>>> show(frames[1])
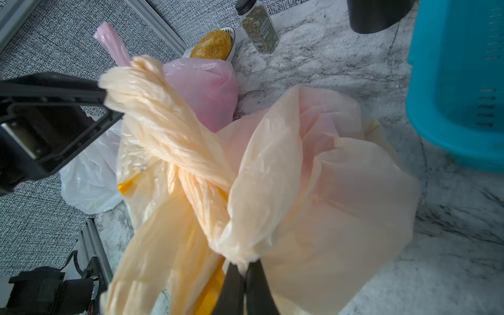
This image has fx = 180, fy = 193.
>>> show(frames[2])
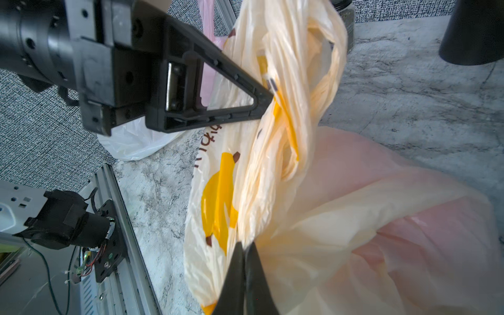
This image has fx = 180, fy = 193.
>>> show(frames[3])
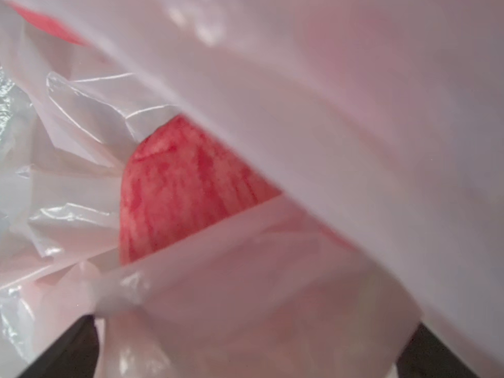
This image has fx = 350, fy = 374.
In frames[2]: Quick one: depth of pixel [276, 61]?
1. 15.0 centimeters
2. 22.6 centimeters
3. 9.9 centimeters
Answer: 3. 9.9 centimeters
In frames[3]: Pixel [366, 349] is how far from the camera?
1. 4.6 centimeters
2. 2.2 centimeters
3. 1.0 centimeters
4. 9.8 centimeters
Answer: 4. 9.8 centimeters
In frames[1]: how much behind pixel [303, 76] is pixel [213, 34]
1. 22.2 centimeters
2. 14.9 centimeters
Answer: 2. 14.9 centimeters
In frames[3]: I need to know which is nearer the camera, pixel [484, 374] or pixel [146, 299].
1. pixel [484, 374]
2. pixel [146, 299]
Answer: 2. pixel [146, 299]
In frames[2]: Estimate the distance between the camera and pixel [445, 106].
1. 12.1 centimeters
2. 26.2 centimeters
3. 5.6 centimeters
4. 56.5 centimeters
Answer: 2. 26.2 centimeters
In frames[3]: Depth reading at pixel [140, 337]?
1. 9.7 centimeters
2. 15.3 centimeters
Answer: 1. 9.7 centimeters
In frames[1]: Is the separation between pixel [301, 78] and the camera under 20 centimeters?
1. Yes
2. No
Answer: 2. No
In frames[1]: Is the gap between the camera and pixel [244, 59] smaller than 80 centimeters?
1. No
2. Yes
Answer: 2. Yes
